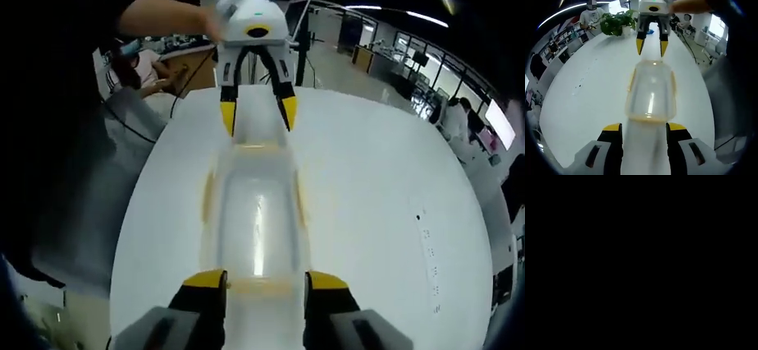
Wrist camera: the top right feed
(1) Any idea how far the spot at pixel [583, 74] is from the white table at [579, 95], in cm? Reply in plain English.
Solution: Around 13.7 cm.
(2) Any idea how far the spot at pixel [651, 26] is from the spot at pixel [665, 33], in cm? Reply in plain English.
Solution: Around 110.5 cm.
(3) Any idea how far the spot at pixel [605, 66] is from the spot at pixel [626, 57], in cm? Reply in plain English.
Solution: Around 11.4 cm.
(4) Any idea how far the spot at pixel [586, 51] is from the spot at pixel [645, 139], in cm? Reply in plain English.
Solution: Around 79.5 cm.
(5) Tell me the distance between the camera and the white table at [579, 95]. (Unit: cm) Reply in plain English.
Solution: The camera is 25.2 cm from the white table at [579, 95].
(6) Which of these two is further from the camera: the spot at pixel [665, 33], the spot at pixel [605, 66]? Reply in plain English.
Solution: The spot at pixel [605, 66], it's more distant.
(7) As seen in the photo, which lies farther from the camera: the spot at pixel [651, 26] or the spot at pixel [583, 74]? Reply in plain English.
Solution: The farther one is the spot at pixel [651, 26].
